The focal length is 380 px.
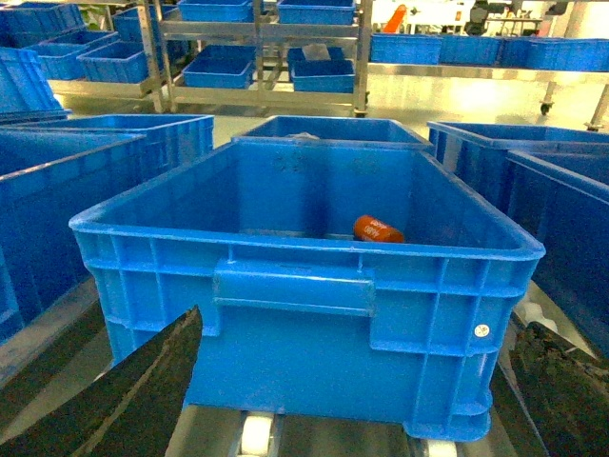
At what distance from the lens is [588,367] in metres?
0.078

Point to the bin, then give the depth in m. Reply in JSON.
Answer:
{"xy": [286, 258], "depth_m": 0.246}

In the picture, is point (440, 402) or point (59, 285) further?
point (59, 285)

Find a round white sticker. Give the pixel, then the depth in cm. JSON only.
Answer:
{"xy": [480, 329], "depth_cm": 26.4}

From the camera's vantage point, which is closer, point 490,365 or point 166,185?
point 490,365

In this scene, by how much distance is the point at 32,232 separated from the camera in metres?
0.408

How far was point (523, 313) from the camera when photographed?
1.621ft

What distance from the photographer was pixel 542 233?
538 mm

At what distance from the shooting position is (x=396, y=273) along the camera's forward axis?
0.807 ft

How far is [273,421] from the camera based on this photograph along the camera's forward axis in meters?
0.314

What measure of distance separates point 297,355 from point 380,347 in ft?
0.200

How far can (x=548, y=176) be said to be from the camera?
0.509 m

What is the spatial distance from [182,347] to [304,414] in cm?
25.5

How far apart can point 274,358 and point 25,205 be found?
31.7 centimetres

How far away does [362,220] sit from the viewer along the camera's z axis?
0.634m

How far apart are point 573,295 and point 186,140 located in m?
0.811

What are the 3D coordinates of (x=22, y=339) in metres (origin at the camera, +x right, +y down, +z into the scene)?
(-0.276, 0.098, 0.364)

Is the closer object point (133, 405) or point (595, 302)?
point (133, 405)

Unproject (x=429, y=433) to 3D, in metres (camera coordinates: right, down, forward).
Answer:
(0.091, 0.151, 0.291)
